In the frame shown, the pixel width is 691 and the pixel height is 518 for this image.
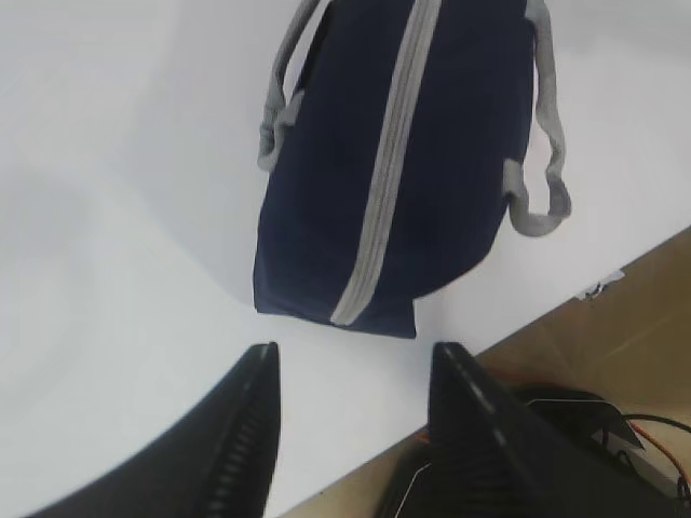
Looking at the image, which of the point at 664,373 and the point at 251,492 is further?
the point at 664,373

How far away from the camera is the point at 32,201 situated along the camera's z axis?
0.47m

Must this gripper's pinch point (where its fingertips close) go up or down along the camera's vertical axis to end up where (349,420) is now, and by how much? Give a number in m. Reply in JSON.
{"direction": "down", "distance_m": 0.111}

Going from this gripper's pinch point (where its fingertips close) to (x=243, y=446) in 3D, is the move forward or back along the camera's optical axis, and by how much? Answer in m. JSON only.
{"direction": "back", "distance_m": 0.035}

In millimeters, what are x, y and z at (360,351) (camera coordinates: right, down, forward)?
(12, 91, 443)

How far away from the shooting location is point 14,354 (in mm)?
435

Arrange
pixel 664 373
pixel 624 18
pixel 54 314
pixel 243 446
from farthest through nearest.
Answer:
pixel 664 373
pixel 624 18
pixel 54 314
pixel 243 446

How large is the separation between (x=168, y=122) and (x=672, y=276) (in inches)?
46.40

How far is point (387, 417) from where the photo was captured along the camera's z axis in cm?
42.8

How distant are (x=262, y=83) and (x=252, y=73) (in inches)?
0.59

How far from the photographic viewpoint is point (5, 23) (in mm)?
525

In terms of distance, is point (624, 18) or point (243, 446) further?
point (624, 18)

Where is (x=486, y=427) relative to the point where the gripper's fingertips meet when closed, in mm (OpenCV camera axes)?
(19, -3, -38)

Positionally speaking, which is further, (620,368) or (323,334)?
(620,368)

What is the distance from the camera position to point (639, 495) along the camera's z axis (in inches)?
2.57

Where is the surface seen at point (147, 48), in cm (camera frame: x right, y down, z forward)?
(-19.3, -18.9, 52.1)

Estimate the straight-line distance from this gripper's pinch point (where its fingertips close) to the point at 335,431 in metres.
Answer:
0.33

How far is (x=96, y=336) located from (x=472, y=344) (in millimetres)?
311

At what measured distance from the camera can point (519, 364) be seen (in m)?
1.17

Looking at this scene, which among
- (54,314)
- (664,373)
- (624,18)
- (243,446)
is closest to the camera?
(243,446)

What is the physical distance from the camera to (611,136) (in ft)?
1.65

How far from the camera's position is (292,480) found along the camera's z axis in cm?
41.4

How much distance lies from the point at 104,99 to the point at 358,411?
1.209 feet

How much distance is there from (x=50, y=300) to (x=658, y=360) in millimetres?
1204

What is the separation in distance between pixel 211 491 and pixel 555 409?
3.661 feet

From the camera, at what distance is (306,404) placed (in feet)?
1.41

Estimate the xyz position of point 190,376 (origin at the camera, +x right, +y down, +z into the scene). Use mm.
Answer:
(-127, 109, 434)
